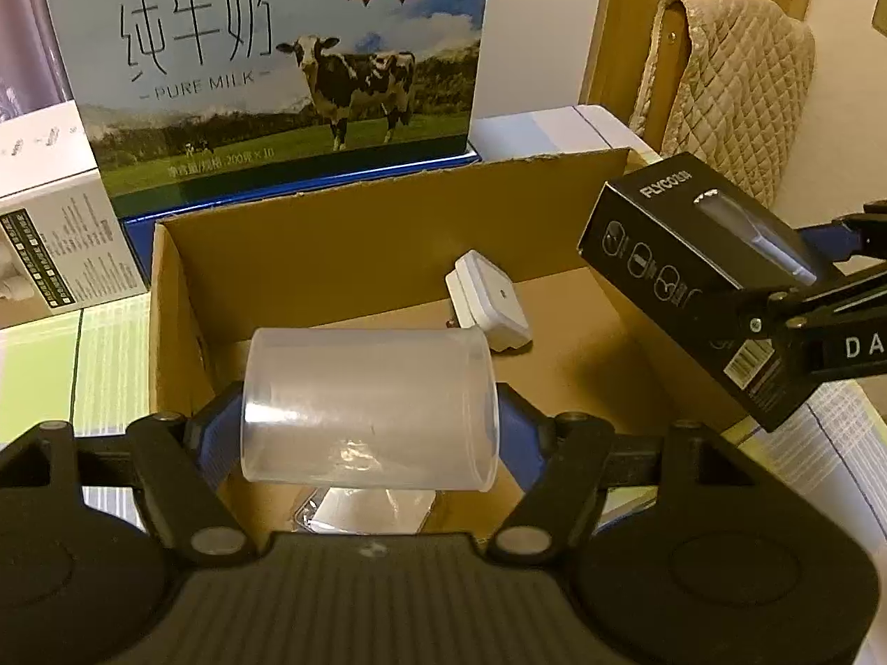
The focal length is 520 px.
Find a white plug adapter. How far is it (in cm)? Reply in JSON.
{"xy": [481, 293], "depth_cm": 34.5}
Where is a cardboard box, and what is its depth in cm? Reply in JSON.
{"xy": [15, 228], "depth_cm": 31.7}
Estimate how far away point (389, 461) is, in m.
0.123
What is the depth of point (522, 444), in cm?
11.0
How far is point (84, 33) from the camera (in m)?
0.243
